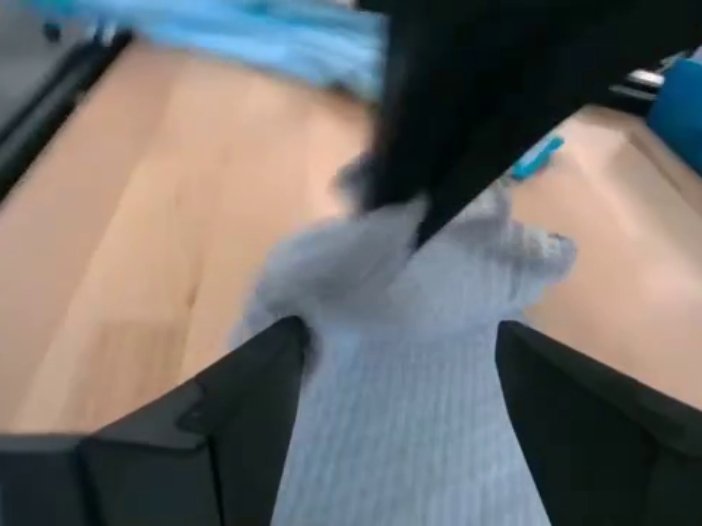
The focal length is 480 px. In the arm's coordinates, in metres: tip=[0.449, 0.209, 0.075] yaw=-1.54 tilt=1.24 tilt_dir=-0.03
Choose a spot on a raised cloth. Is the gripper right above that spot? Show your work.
Raised cloth: at (402, 424)
Going straight down, the gripper lands at: (347, 493)
Gap right in the picture ≈ 0.021 m
Gap up in the picture ≈ 0.029 m
Picture right, in the arm's axes = (cos(yaw), sin(yaw)) = (cos(-1.54), sin(-1.54)) = (0.031, -1.000)
Picture up, in the arm's axes = (-sin(yaw), cos(yaw)) = (1.000, 0.031)
Move = gap right × picture right + gap up × picture up = 0.021 × (0.031, -1.000) + 0.029 × (1.000, 0.031) = (0.030, -0.020) m
Target = tip + move = (0.449, 0.209) + (0.030, -0.020) = (0.479, 0.189) m
Length of the move = √(0.030² + (-0.020)²) = 0.036 m
Lined up (within 0.02 m)? 0.036 ≥ 0.02, so no
